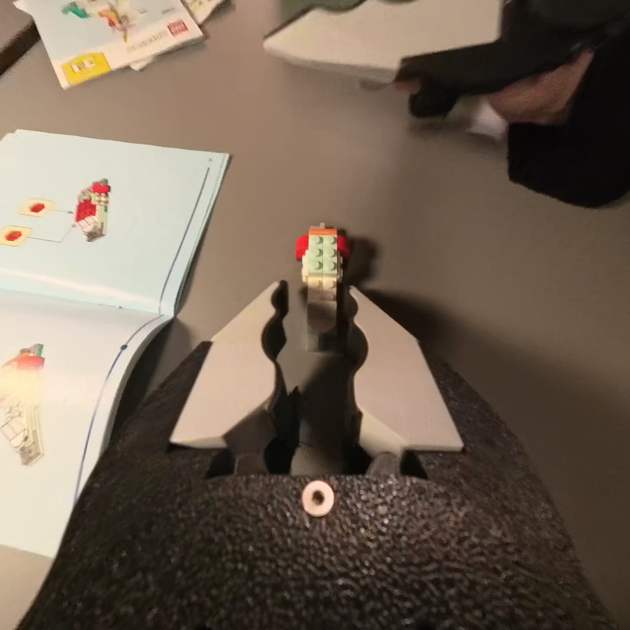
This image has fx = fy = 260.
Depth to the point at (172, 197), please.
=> approx. 7.2 in
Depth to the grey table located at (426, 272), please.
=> approx. 6.4 in
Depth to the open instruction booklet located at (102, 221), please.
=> approx. 6.9 in
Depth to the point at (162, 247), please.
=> approx. 6.6 in
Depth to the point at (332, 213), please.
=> approx. 7.0 in
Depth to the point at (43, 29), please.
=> approx. 9.5 in
